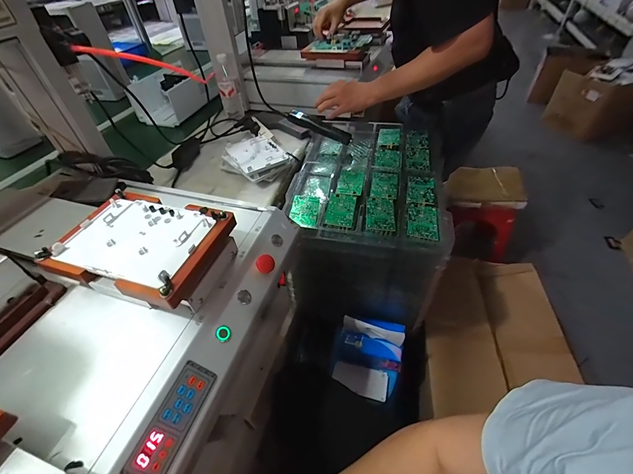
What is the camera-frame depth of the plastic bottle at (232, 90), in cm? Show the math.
Edges: (221, 53), (237, 118)
True size across the line of sight ≈ 23.5 cm
Apparent size = √((237 - 221)² + (118 - 53)²) = 67 px
Focal length ≈ 300 px
Distance = focal length · true size / apparent size = 300 · 23.5 / 67 = 105.2 cm
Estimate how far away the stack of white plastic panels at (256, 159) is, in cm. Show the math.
Edges: (222, 158), (291, 158)
True size across the line of sight ≈ 20.6 cm
Apparent size = 291 - 222 = 69 px
Distance = focal length · true size / apparent size = 300 · 20.6 / 69 = 89.6 cm
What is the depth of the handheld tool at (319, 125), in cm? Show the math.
Edges: (288, 113), (351, 140)
True size across the line of sight ≈ 20.4 cm
Apparent size = √((351 - 288)² + (140 - 113)²) = 69 px
Distance = focal length · true size / apparent size = 300 · 20.4 / 69 = 88.7 cm
